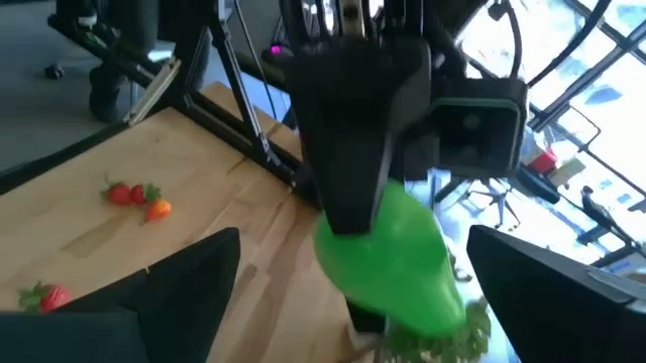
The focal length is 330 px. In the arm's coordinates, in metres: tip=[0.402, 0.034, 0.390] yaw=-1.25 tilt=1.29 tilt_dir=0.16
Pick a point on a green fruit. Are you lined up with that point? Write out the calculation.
Green fruit: pixel (397, 259)
Going straight down, the gripper lands at: (360, 236)
Offset right in the image ≈ 0.007 m
Offset up in the image ≈ -0.012 m
Image right, in the arm's axes = (cos(yaw), sin(yaw)) = (cos(-1.25), sin(-1.25)) = (0.315, -0.949)
Image up, in the arm's axes = (-sin(yaw), cos(yaw)) = (0.949, 0.315)
Move = offset right × image right + offset up × image up = 0.007 × (0.315, -0.949) + (-0.012) × (0.949, 0.315) = (-0.009, -0.010) m
Target = tip + move = (0.402, 0.034) + (-0.009, -0.010) = (0.393, 0.024) m
Length of the move = √((-0.009)² + (-0.010)²) = 0.013 m
Lined up (within 0.02 m)? 0.013 < 0.02, so yes
